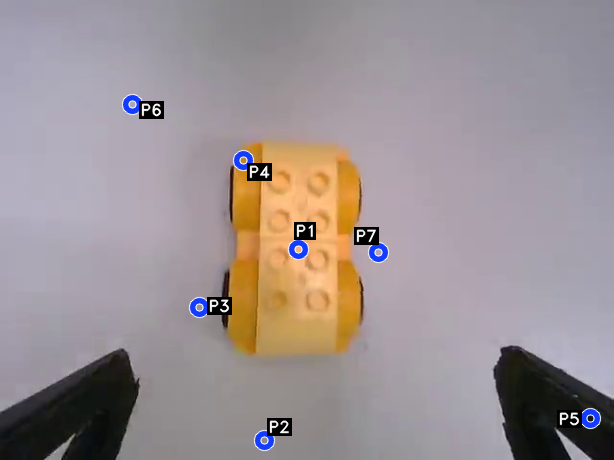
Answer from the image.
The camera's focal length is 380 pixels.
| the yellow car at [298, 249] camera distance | 152 mm. |
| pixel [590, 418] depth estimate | 64 mm. |
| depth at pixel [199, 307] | 180 mm. |
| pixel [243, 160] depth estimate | 161 mm. |
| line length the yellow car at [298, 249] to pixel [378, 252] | 61 mm. |
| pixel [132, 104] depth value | 188 mm. |
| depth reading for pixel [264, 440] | 176 mm. |
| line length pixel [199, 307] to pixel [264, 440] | 70 mm. |
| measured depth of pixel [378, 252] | 198 mm. |
